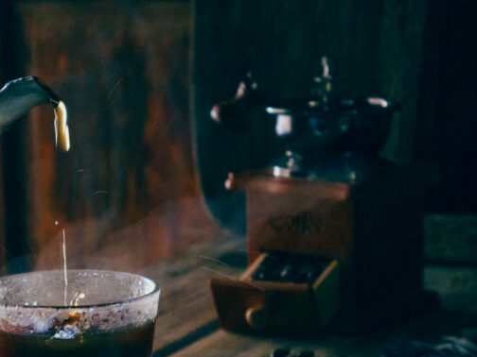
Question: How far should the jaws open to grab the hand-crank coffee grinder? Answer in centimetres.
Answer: 11.5

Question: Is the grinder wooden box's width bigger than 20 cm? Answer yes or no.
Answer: No

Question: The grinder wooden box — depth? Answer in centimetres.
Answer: 102.3

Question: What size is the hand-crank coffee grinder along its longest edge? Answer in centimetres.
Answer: 17.9

